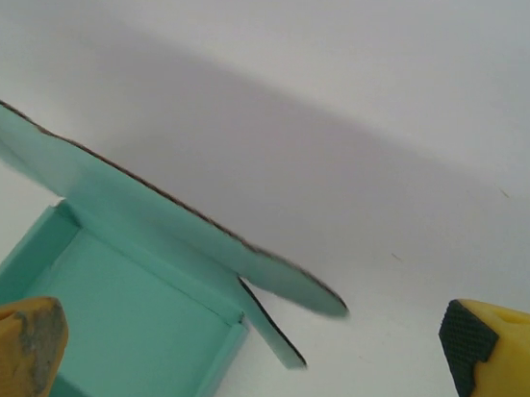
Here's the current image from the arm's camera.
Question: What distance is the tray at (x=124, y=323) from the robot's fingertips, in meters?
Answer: 0.197 meters.

